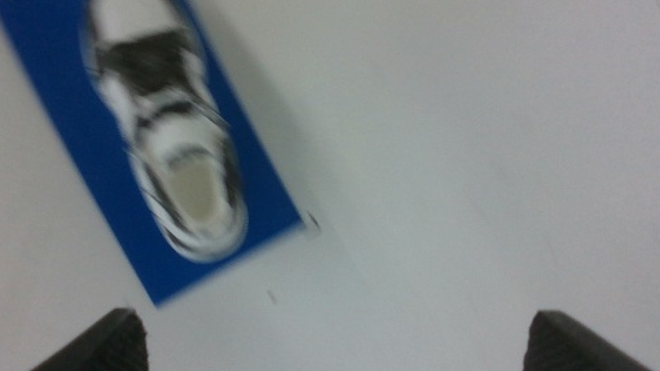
Input: If I'm looking through this camera, how far away is the surface at x=84, y=171?
Output: Roughly 13.2 inches from the viewpoint.
Input: Of the surface at x=607, y=81 and the sneaker at x=162, y=147, which lies nearer to the camera?
Output: The sneaker at x=162, y=147, it seems.
Input: How far from the camera would you say the surface at x=611, y=187 is?
Output: 17.2 inches.
Input: depth from camera for the surface at x=477, y=297
Output: Close to 16.0 inches.
Input: quick check: the surface at x=334, y=344 or the surface at x=150, y=7 closer to cam?
Output: The surface at x=150, y=7, by the look of it.
